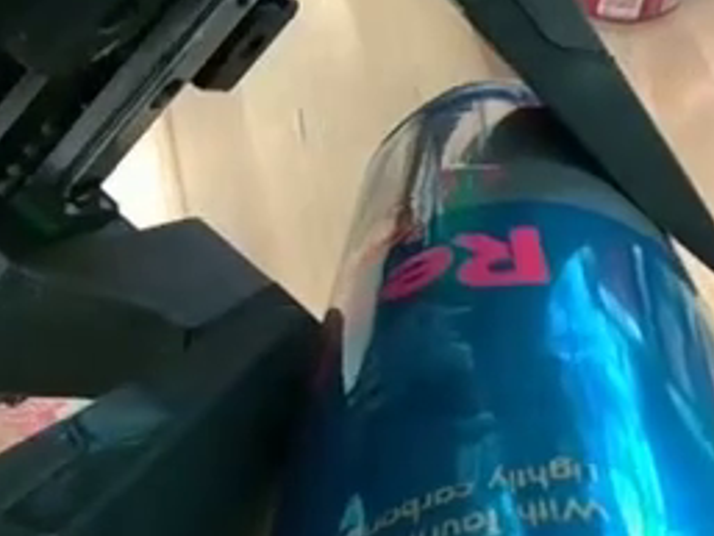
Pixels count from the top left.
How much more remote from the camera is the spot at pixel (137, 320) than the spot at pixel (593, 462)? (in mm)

66

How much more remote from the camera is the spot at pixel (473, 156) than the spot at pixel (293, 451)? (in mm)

22

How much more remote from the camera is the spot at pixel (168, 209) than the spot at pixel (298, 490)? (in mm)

302

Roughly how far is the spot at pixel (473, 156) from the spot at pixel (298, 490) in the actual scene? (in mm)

52

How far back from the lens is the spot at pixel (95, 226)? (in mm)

147

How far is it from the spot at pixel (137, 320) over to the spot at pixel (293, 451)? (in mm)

45

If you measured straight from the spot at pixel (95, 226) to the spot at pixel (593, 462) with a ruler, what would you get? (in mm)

101

